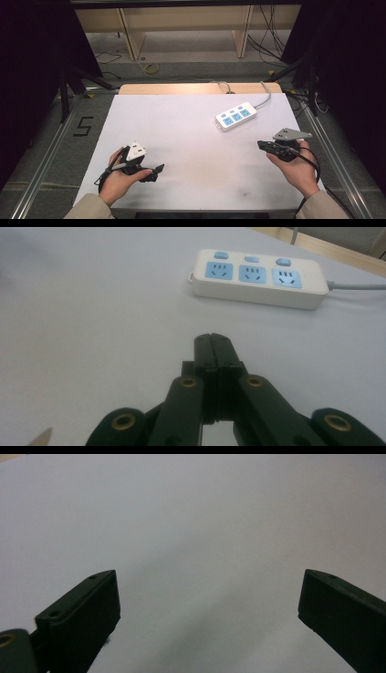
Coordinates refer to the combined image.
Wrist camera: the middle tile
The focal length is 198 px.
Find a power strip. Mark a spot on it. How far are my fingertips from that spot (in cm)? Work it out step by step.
Where the fingertips would meet: pixel (208, 351), depth ≈ 11.2 cm
Power strip: pixel (257, 278), depth ≈ 24.3 cm
Forward = object depth - fingertip depth = 24.3 - 11.2 = 13.1 cm
Right of the fingertips ≈ 7.1 cm
Down from the fingertips ≈ -8.0 cm
Total distance = √(forward² + right² + down²) = √(13.1² + 7.1² + (-8.0)²) = 16.9 cm
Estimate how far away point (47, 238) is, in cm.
33.6
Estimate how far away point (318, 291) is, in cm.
23.3
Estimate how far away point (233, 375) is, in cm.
8.1
